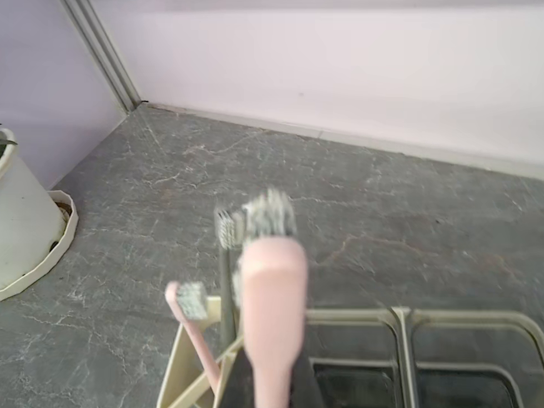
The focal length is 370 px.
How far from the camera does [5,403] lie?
39.5 cm

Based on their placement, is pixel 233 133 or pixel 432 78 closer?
pixel 432 78

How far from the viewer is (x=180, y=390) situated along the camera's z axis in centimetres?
25.1

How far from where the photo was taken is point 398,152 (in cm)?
48.0

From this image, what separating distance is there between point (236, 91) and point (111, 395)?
0.402m

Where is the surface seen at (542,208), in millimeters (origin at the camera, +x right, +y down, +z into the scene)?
(271, 2, 384)

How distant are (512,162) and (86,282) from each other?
0.516 meters

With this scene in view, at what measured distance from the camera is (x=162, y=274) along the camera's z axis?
17.55 inches

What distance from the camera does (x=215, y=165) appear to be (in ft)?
1.792

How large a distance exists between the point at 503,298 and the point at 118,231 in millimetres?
444

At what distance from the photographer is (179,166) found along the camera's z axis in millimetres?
564

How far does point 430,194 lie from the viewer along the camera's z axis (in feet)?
1.399

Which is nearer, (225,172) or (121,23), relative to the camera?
(225,172)

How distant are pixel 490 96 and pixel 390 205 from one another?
0.148 meters

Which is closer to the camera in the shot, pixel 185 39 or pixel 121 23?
pixel 185 39

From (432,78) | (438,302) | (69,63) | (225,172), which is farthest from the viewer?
(69,63)

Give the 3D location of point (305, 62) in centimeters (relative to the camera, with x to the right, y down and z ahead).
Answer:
(4.4, -17.4, 47.5)

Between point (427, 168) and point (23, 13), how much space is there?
635 millimetres

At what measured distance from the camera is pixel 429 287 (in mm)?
363

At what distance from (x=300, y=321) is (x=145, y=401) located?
351mm

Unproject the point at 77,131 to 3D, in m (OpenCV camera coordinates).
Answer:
(-0.361, -0.128, 0.675)

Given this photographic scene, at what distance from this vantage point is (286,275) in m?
0.063

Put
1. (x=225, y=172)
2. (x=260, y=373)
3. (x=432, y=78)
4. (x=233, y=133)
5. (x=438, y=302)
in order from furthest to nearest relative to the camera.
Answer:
(x=233, y=133), (x=225, y=172), (x=432, y=78), (x=438, y=302), (x=260, y=373)
